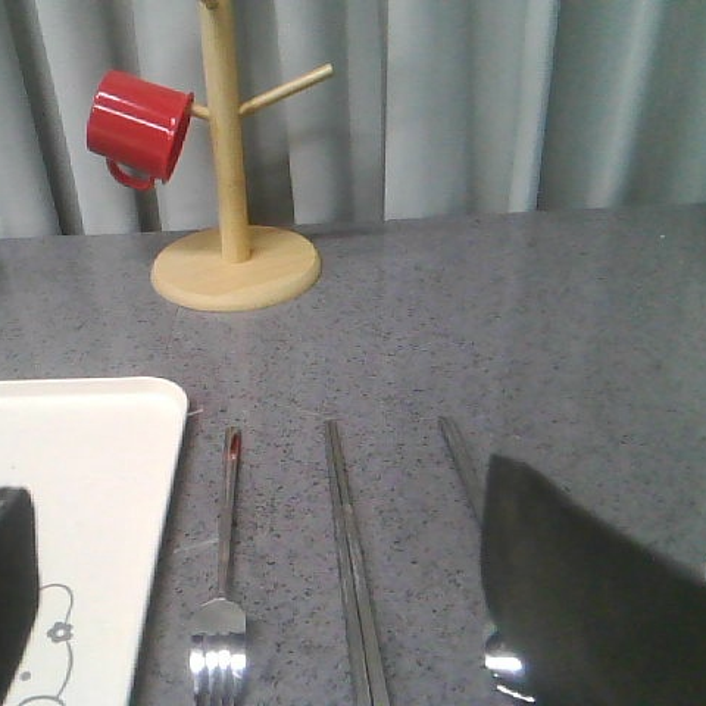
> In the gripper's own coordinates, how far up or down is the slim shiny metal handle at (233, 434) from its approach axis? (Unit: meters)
down: 0.144 meters
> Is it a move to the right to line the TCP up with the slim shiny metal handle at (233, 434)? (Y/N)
N
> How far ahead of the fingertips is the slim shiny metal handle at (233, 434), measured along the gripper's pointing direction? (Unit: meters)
0.301 meters
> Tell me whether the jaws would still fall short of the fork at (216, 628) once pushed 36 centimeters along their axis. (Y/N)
N
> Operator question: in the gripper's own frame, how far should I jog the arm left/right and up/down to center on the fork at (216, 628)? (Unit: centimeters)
left: 1.9 centimeters; down: 17.2 centimeters
